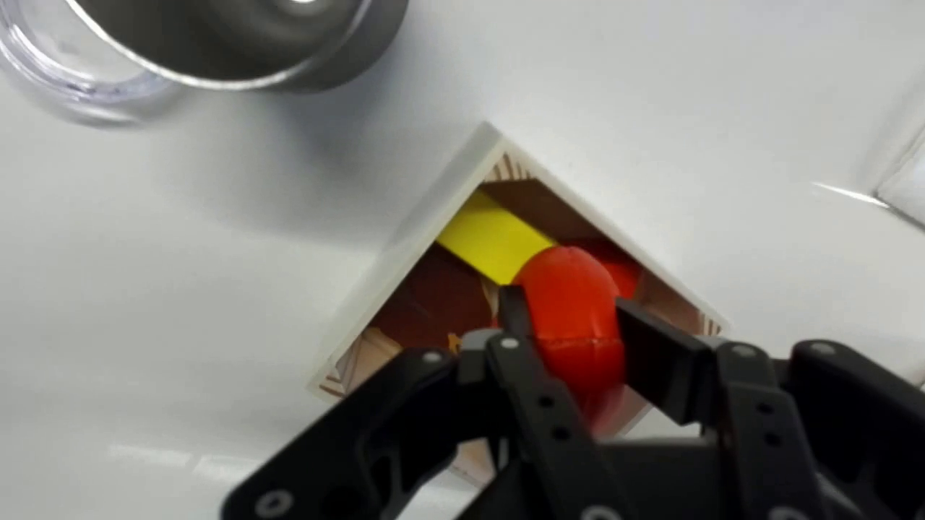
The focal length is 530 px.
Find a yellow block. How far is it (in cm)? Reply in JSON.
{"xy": [493, 240], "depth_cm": 23.6}
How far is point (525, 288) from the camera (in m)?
0.163
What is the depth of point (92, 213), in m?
0.252
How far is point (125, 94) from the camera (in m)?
0.234
